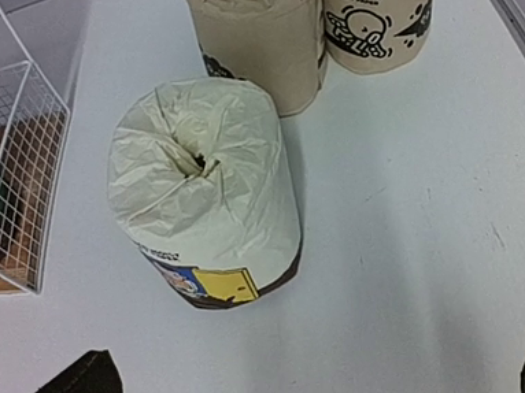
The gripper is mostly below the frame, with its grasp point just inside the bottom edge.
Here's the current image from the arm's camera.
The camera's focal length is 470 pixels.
is the gripper right of the white roll at (202, 197)
True or false?
true
How far does the arm still need to advance before the fingertips are even with the white roll at (202, 197) in millimetres? Roughly is fine.
approx. 139 mm
